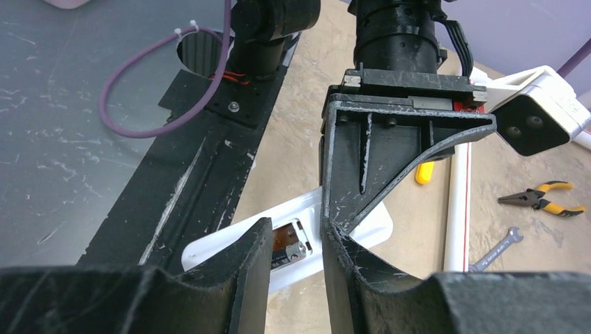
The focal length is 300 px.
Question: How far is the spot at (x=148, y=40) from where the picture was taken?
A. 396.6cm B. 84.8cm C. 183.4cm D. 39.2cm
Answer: D

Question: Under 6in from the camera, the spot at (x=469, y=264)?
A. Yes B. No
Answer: B

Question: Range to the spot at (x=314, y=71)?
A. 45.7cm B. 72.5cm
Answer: A

